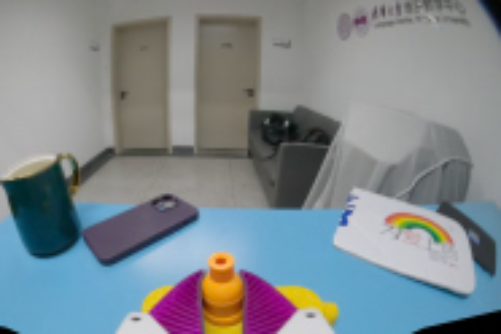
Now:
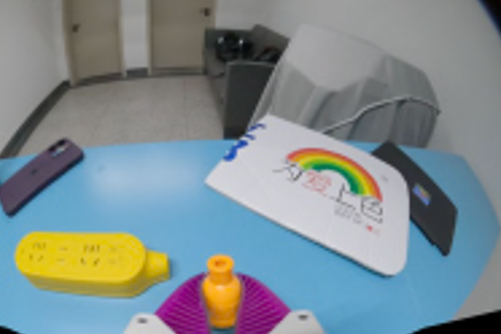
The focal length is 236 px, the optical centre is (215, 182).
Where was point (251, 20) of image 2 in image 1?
[293, 101]
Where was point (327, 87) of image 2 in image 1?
[388, 161]
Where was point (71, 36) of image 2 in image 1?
[119, 102]
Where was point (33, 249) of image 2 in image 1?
hidden
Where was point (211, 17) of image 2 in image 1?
[255, 98]
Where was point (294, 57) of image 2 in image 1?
[353, 136]
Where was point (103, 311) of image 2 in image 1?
out of view
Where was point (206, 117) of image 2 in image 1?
[253, 198]
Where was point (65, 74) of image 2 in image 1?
[111, 140]
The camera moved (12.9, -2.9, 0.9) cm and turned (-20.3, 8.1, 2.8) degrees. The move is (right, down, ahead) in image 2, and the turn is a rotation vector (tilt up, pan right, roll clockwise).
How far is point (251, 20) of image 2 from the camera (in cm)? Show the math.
In image 1: (293, 101)
Lens distortion: too large to triangulate
Depth by eye ≈ 268.6 cm
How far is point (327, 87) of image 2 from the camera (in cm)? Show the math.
In image 1: (388, 161)
Lens distortion: too large to triangulate
Depth by eye ≈ 60.0 cm
